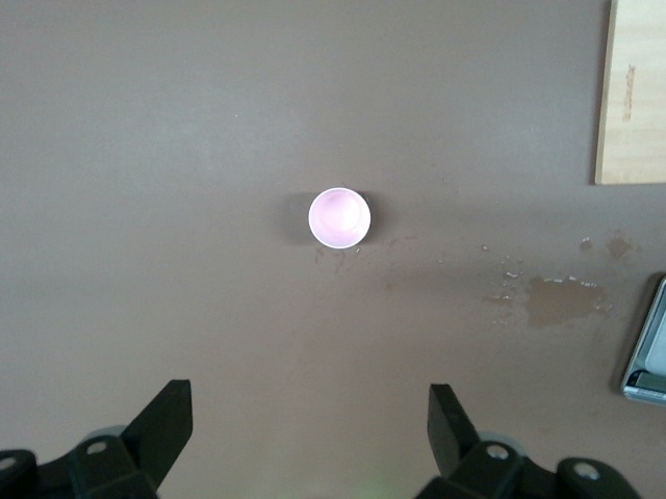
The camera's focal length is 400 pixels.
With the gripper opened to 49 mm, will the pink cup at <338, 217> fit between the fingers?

No.

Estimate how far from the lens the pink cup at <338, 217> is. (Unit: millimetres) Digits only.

569

